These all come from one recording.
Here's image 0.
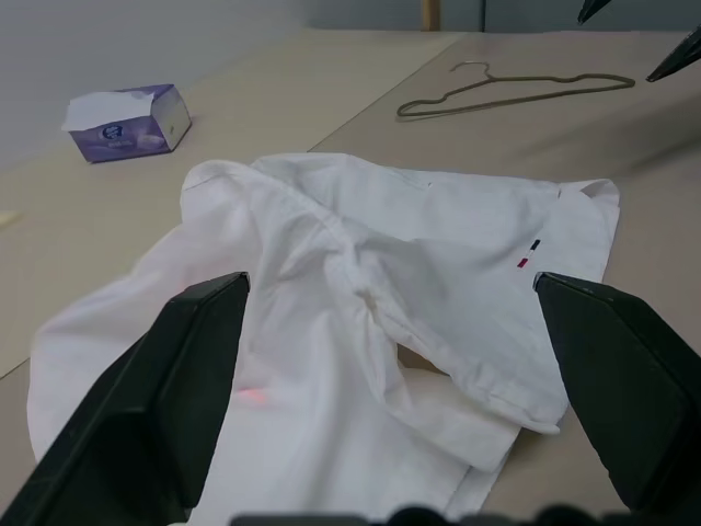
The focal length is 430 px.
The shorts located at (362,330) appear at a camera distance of 20 centimeters.
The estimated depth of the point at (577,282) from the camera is 9 centimeters.
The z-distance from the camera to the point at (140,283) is 26 centimeters.
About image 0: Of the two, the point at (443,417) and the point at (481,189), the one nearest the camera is the point at (443,417).
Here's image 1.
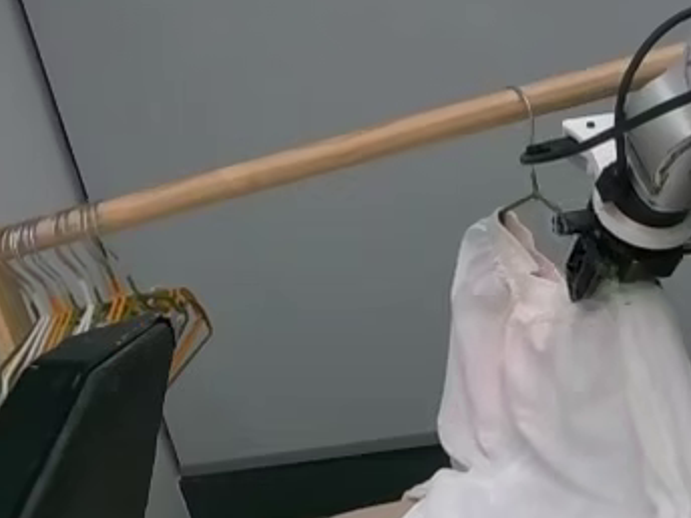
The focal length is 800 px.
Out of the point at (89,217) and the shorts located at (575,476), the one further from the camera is the point at (89,217).
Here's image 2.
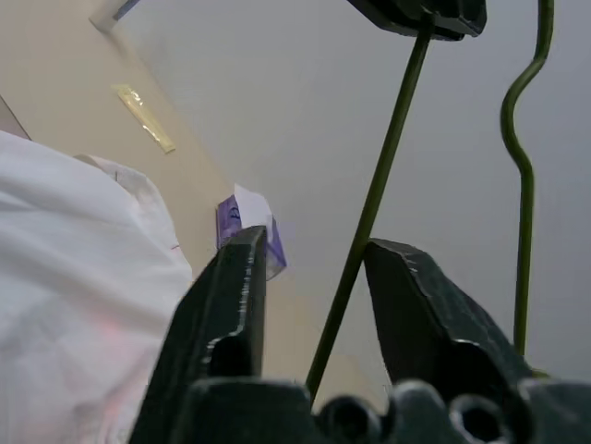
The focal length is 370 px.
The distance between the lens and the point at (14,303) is 20 centimeters.
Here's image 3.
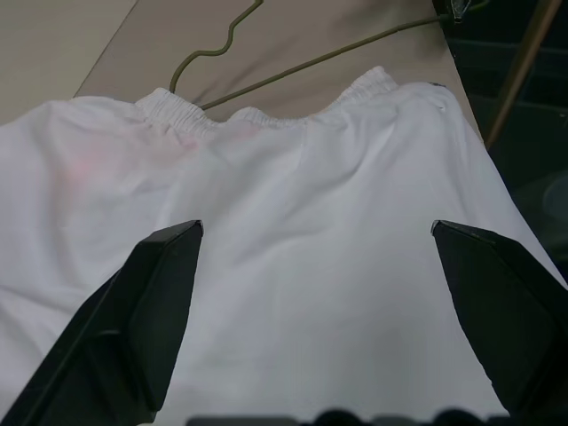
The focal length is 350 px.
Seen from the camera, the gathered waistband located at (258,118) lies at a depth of 26 centimeters.
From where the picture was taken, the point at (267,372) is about 17 centimeters away.
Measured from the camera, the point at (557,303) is 6 centimeters away.
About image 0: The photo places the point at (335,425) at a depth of 21 centimeters.
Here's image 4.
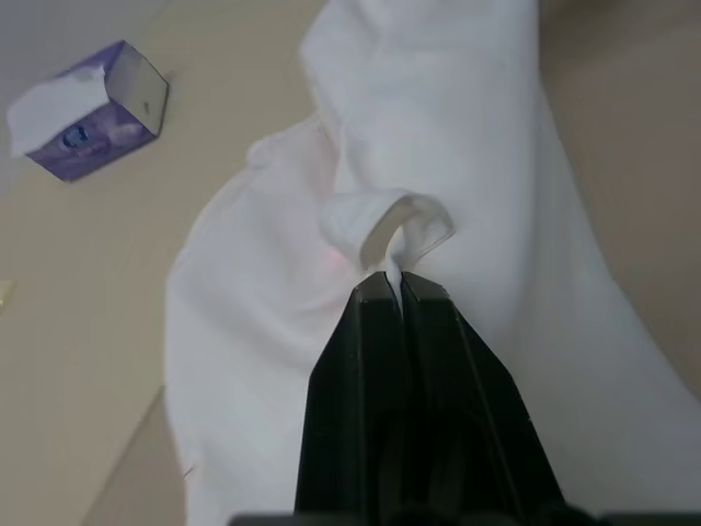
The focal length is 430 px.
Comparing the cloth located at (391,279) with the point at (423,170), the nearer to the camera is the cloth located at (391,279).
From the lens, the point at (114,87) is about 37 centimeters away.
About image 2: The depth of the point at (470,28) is 13 centimeters.
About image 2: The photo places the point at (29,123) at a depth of 32 centimeters.
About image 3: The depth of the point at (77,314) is 6 centimeters.
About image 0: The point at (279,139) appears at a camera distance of 52 centimeters.
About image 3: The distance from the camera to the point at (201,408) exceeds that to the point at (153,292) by 9 centimeters.
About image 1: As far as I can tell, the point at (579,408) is 57 centimeters from the camera.
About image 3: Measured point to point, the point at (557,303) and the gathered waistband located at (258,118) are 23 centimeters apart.
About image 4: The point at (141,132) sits 39 centimeters from the camera.
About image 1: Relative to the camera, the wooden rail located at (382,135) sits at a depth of 59 centimeters.
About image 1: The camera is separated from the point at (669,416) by 50 centimeters.
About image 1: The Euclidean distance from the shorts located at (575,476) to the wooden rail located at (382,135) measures 29 centimeters.
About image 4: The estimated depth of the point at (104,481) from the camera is 23 centimeters.
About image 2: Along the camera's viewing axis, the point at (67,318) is 23 centimeters out.
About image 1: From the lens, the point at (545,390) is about 59 centimeters away.
